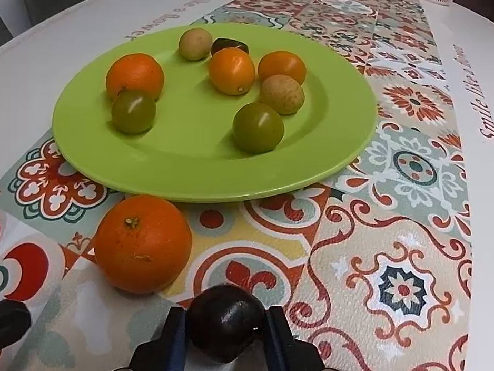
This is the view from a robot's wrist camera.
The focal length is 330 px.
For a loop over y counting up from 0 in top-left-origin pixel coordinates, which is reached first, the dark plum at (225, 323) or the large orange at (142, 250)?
the large orange
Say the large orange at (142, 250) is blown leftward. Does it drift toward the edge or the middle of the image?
the edge
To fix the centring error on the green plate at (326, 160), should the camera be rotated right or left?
right
